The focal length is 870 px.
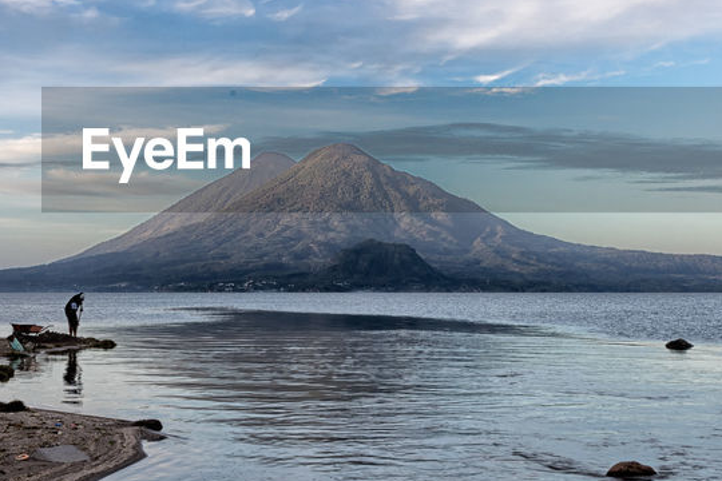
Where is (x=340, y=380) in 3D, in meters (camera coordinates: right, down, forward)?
(-1.35, 7.90, 51.10)

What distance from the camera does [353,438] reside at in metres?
31.3

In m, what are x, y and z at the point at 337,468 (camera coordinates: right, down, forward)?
(-0.77, 6.55, 26.15)

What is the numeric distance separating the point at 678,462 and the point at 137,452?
16614 millimetres

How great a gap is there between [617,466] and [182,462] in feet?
41.2

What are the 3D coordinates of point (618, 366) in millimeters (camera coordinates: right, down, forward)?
(17499, 8513, 62787)

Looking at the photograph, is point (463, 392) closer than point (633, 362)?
Yes

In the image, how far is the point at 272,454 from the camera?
27941 mm

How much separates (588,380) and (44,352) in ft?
135

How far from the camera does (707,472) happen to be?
26928mm

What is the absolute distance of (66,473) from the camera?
24.0 m

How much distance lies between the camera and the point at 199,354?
225ft

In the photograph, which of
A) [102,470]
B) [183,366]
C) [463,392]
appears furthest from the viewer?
[183,366]

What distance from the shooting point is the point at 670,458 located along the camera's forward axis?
94.5 ft

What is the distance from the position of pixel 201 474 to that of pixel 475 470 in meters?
7.81

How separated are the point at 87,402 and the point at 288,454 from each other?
49.2 feet

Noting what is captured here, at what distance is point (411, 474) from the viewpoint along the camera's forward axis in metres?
25.5

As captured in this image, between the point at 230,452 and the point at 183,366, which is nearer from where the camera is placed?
the point at 230,452

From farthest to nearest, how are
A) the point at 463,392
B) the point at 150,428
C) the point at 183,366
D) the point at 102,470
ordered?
1. the point at 183,366
2. the point at 463,392
3. the point at 150,428
4. the point at 102,470

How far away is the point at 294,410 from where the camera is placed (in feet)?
125

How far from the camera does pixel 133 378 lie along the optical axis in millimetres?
49580

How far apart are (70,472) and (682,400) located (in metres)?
30.9

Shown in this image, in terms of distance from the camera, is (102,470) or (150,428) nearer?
(102,470)
